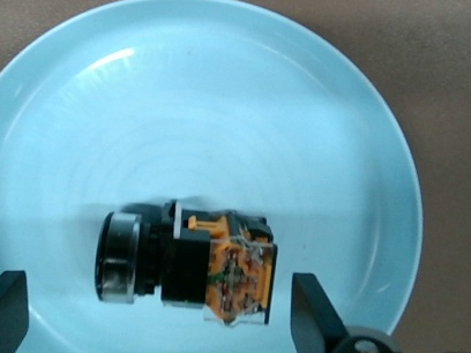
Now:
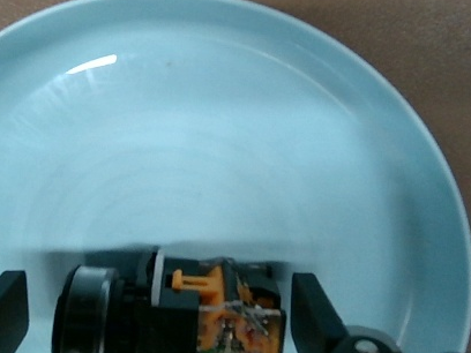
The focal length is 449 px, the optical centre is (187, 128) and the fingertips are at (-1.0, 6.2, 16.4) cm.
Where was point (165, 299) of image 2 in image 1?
[184, 234]
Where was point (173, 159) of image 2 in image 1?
[191, 129]
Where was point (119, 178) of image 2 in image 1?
[146, 143]
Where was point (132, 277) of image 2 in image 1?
[157, 220]
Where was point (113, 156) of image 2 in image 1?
[142, 125]
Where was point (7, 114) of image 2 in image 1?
[57, 90]
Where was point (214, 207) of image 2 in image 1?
[221, 168]
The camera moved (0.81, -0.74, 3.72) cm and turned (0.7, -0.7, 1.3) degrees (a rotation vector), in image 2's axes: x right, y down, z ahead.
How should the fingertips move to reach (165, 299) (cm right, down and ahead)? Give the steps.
In image 1: (184, 234)
Lens distortion: small
With the camera's turn undone = (184, 234) rotated by (-0.7, 0.7, -1.3) degrees = (192, 240)
Disparity in y = 240 - 299 = -59 px
Pixels from centre = 240 - 128 = 112 px
Depth = (focal length · move down - pixels from centre · move ahead) / disparity = (449 · (-0.74) - 112 · 3.72) / (-59) = (-332.26 - 416.64) / (-59) = -748.9 / (-59) = 12.7 cm
Right of the camera = (x - centre x) · depth / focal length = (165 - 187) · 12.7 / 449 = -0.6 cm
Down from the camera = (y - centre y) · depth / focal length = (299 - 128) · 12.7 / 449 = 4.8 cm
Offset = (right, down, depth) - fingertips = (-0.6, 4.8, 12.7) - (-1.0, 6.2, 16.4) = (0.4, -1.4, -3.7) cm
Is that point where the fingertips would close? maybe
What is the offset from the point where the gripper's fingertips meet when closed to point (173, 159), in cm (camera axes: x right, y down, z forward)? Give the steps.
In image 1: (191, 129)
Lens distortion: small
With the camera's turn undone = (191, 129) rotated by (-0.7, 0.7, -1.3) degrees = (197, 134)
Disparity in y = 134 - 159 = -25 px
Pixels from centre = 134 - 128 = 6 px
Depth = (focal length · move down - pixels from centre · move ahead) / disparity = (449 · (-0.74) - 6 · 3.72) / (-25) = (-332.26 - 22.32) / (-25) = -354.58 / (-25) = 14.2 cm
Right of the camera = (x - centre x) · depth / focal length = (173 - 187) · 14.2 / 449 = -0.4 cm
Down from the camera = (y - centre y) · depth / focal length = (159 - 128) · 14.2 / 449 = 1.0 cm
Offset = (right, down, depth) - fingertips = (-0.4, 1.0, 14.2) - (-1.0, 6.2, 16.4) = (0.6, -5.2, -2.2) cm
Is that point where the fingertips would close? no
